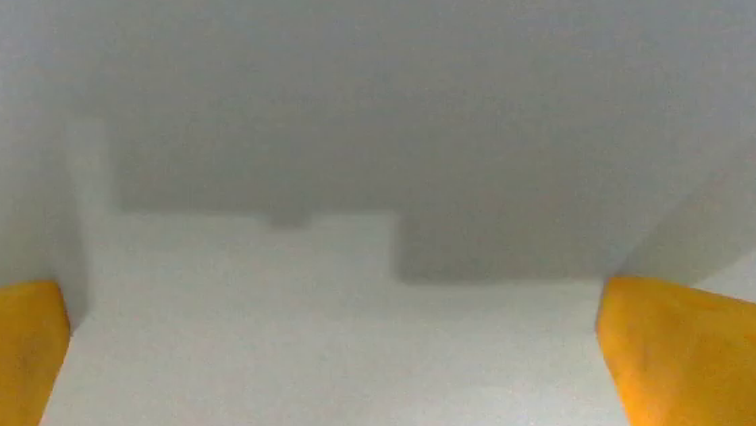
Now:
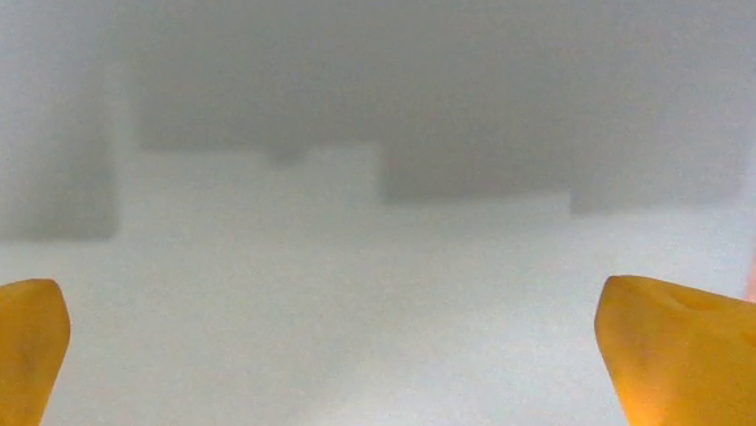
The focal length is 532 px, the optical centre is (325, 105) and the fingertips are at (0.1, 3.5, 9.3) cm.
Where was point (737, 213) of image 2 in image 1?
out of view
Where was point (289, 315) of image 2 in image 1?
[286, 388]
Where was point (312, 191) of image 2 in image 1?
[316, 262]
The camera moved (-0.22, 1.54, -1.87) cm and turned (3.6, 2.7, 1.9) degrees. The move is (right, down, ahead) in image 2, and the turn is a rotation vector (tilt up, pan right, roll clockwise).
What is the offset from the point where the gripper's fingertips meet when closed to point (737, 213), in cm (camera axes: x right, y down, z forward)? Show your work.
Match in image 1: out of view, so can't triangulate
Depth ≈ 11.4 cm
Right of the camera ≈ 9.0 cm
Down from the camera ≈ 2.3 cm
Offset = (right, down, depth) - fingertips = (9.0, 2.3, 11.4) - (0.1, 3.5, 9.3) = (8.9, -1.2, 2.1) cm
Between the fingers? no
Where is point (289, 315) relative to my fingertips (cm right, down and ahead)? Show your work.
Match in image 1: (286, 388)
Lens distortion: small
Corrected for the turn = (286, 388) rotated by (-3.6, -2.7, -1.9) degrees = (269, 435)
Disparity in y = 435 - 315 = 120 px
Pixels from centre = 435 - 105 = 330 px
Depth = (focal length · move down - pixels from centre · move ahead) / disparity = (532 · 1.54 - 330 · (-1.87)) / 120 = (819.28 - (-617.1)) / 120 = 1436.38 / 120 = 12.0 cm
Right of the camera = (x - centre x) · depth / focal length = (289 - 325) · 12.0 / 532 = -0.8 cm
Down from the camera = (y - centre y) · depth / focal length = (315 - 105) · 12.0 / 532 = 4.7 cm
Offset = (right, down, depth) - fingertips = (-0.8, 4.7, 12.0) - (0.1, 3.5, 9.3) = (-0.9, 1.2, 2.7) cm
Between the fingers? no
